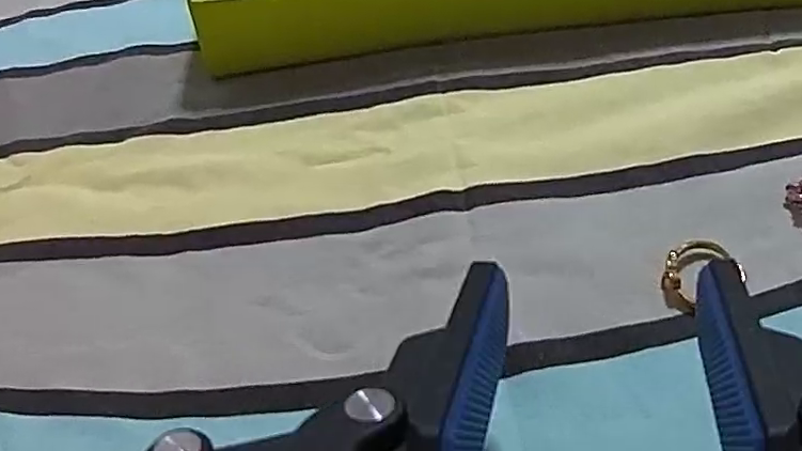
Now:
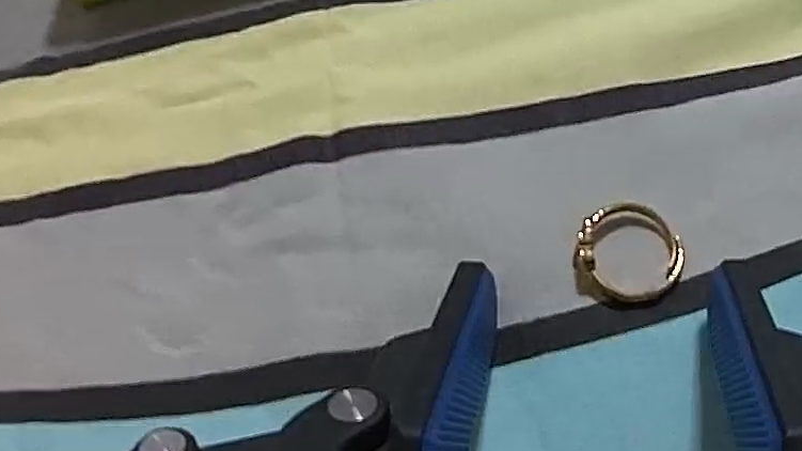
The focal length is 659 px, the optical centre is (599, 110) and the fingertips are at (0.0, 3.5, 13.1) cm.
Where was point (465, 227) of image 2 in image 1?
[576, 259]
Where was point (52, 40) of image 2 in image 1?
[185, 104]
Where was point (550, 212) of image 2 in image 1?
[641, 247]
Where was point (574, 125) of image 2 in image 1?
[655, 185]
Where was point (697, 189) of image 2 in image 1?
[755, 231]
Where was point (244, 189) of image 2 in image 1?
[388, 231]
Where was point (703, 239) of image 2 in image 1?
[761, 268]
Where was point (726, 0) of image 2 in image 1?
[767, 88]
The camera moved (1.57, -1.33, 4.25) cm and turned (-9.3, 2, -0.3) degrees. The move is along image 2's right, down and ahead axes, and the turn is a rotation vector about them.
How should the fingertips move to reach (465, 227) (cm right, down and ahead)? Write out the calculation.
Same point in image 1: (576, 259)
Lens distortion: small
With the camera's turn undone = (576, 259) rotated by (9.3, -2, 0.3) degrees = (553, 150)
Parallax in x = 553 - 465 = 88 px
Pixels from centre = 553 - 599 = -46 px
Depth = (focal length * move right - pixels from centre * move ahead) / parallax = (659 * 1.57 - (-46) * 4.25) / 88 = (1034.63 - (-195.5)) / 88 = 1230.13 / 88 = 14.0 cm
Right of the camera = (x - centre x) * depth / focal length = (465 - 599) * 14.0 / 659 = -2.8 cm
Down from the camera = (y - centre y) * depth / focal length = (227 - 110) * 14.0 / 659 = 2.5 cm
From the fingertips = (right, down, depth) - fingertips = (-2.8, 2.5, 14.0) - (0.0, 3.5, 13.1) = (-2.8, -1.0, 0.9) cm
Would the fingertips close on that exact spot? maybe
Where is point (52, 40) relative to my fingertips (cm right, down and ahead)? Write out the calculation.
Same point in image 1: (185, 104)
Lens distortion: too large to triangulate
Estimated depth: about 15.3 cm
Right of the camera: about -17.2 cm
Down from the camera: about -2.2 cm
From the fingertips = (right, down, depth) - fingertips = (-17.2, -2.2, 15.3) - (0.0, 3.5, 13.1) = (-17.2, -5.7, 2.2) cm
Would the fingertips close on that exact spot? no
